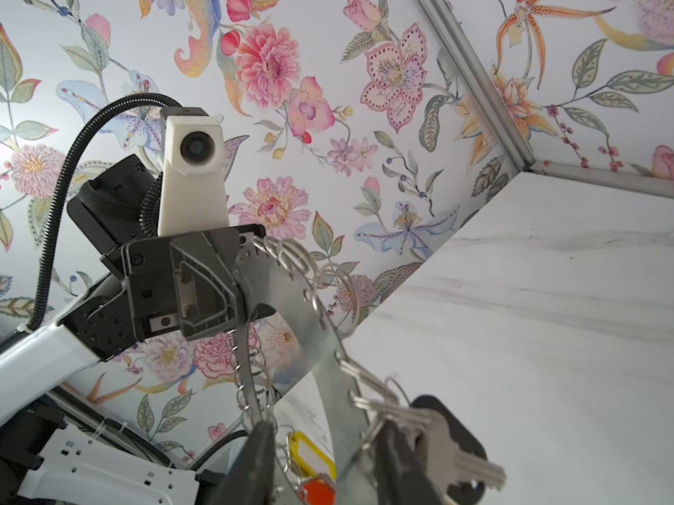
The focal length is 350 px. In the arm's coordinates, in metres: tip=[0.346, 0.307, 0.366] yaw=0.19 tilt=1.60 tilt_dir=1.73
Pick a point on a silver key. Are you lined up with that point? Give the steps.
Silver key: at (434, 455)
Going straight down, the gripper lands: below the image
Error right in the image ≈ 0.020 m
Error up in the image ≈ 0.000 m
Image right, in the arm's axes = (cos(yaw), sin(yaw)) = (cos(0.19), sin(0.19)) = (0.982, 0.189)
Image up, in the arm's axes = (-sin(yaw), cos(yaw)) = (-0.189, 0.982)
Move = error right × image right + error up × image up = 0.020 × (0.982, 0.189) + 0.000 × (-0.189, 0.982) = (0.020, 0.004) m
Goal = tip + move = (0.346, 0.307) + (0.020, 0.004) = (0.366, 0.311) m
Length of the move = √(0.020² + 0.004²) = 0.02040 m
Lined up (within 0.02 m)? 0.02040 ≥ 0.02, so no
